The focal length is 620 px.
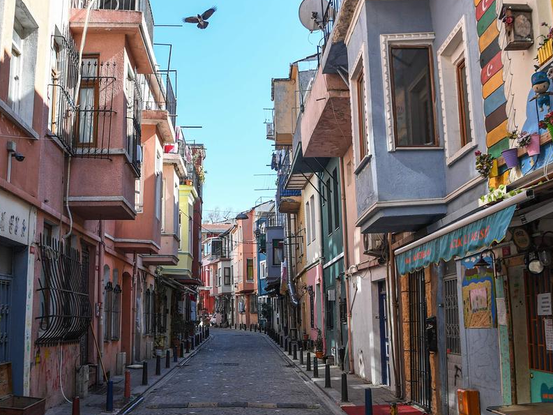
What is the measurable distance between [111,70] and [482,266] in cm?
817

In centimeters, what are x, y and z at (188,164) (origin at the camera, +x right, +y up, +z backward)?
(-485, 238, -3389)

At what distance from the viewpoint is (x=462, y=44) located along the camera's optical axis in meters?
9.78

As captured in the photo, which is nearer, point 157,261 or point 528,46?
point 528,46

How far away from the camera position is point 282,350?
2891 cm

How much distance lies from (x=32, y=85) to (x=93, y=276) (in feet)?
18.7

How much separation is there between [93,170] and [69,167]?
47cm

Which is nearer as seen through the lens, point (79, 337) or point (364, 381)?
point (79, 337)

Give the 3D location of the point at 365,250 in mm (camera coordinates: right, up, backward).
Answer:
(2155, -1055, -15219)

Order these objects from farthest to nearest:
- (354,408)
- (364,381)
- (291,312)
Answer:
(291,312)
(364,381)
(354,408)

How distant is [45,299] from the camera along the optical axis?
10637mm

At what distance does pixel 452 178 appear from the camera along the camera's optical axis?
9881 millimetres

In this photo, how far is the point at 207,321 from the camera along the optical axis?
189 feet

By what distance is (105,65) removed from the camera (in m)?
12.6

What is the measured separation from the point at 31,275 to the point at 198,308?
53146 mm

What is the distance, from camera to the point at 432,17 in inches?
428

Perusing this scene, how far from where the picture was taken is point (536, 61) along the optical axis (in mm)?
7083

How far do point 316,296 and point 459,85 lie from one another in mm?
16453

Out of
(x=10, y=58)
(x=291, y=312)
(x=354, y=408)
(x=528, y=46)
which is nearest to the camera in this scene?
(x=528, y=46)

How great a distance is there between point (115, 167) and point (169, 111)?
10889mm

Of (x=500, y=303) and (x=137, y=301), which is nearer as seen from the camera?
(x=500, y=303)

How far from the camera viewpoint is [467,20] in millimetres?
9257

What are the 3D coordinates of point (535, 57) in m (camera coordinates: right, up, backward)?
(2.87, 1.67, -7.15)
